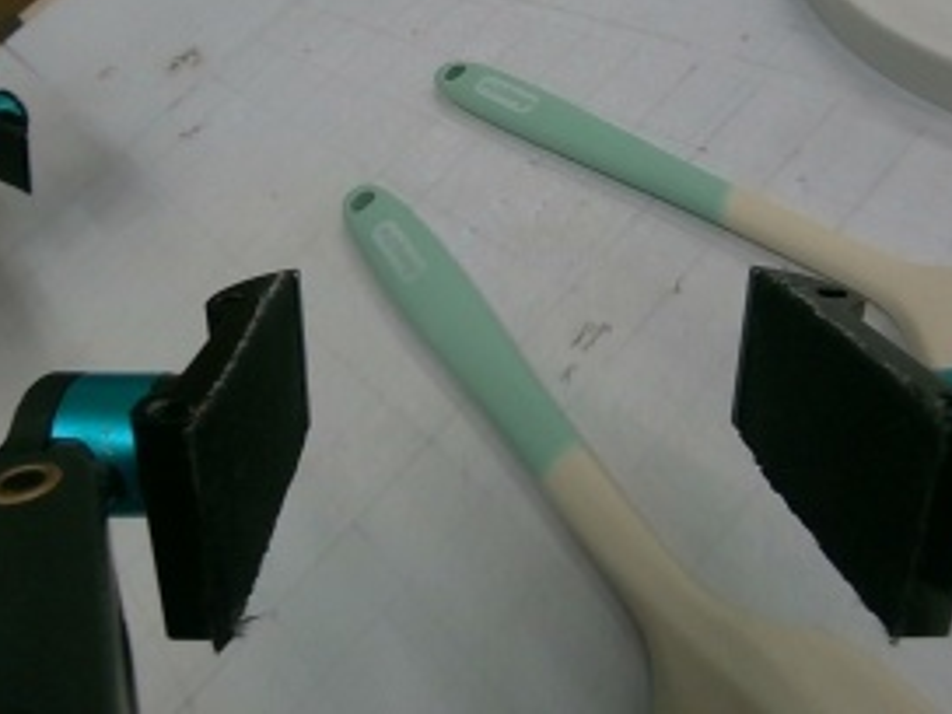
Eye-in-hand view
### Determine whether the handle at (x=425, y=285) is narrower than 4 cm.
yes

